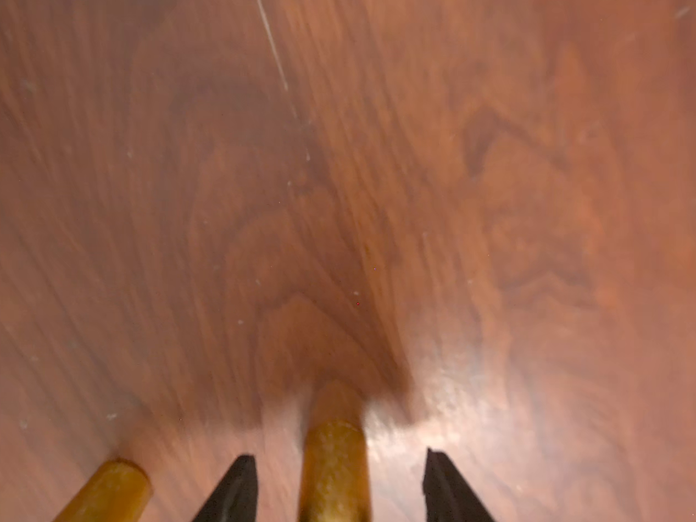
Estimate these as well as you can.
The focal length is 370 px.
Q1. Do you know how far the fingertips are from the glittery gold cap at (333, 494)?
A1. 0.3 inches

